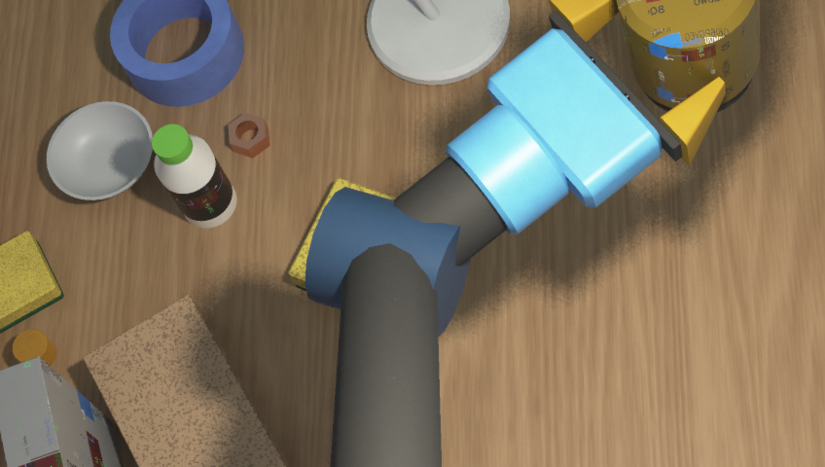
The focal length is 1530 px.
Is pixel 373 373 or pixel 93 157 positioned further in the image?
pixel 93 157

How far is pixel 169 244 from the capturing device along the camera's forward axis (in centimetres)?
131.4

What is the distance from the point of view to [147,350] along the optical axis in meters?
1.23

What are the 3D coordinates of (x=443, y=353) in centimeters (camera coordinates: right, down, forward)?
(2.5, 9.7, 123.6)

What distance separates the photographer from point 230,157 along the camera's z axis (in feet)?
4.40

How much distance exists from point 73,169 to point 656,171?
1.664 feet

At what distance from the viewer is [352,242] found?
0.92 meters

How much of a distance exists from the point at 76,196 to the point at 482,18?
0.38m

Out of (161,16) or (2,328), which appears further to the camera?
(161,16)

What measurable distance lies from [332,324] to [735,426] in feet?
1.09

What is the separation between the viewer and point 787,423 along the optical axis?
46.11 inches

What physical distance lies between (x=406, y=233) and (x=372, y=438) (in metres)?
0.19

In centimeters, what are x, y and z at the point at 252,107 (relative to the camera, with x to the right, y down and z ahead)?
(-14.2, -11.2, 135.7)

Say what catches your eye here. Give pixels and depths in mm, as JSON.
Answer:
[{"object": "nut", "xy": [246, 125], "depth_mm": 1341}, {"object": "cylinder", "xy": [33, 346], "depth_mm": 1268}]

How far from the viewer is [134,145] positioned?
1353mm

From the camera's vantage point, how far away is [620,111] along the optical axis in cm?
93.5

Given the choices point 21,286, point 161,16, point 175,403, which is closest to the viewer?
point 175,403

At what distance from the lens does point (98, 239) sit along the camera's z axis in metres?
1.33
